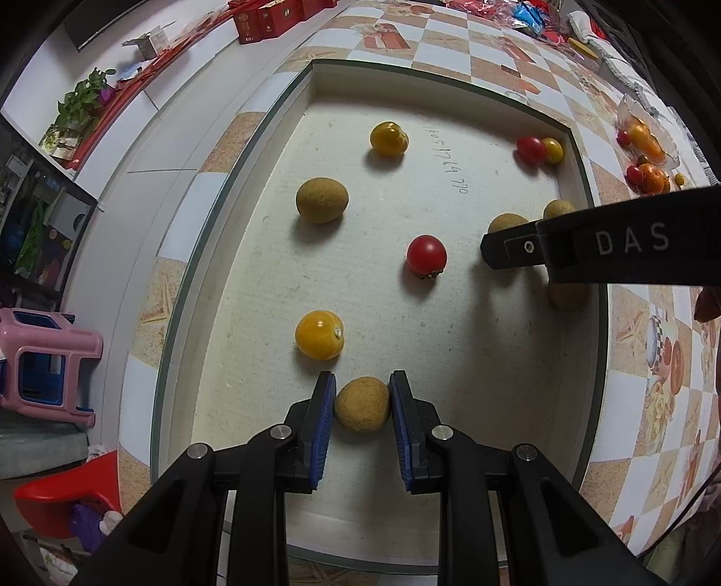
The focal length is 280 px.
farther object (the point at [445, 129] | the point at [168, 297]) - the point at [445, 129]
farther item, the point at [261, 225] vs the point at [163, 498] - the point at [261, 225]
the point at [374, 161] depth estimate - 6.1 inches
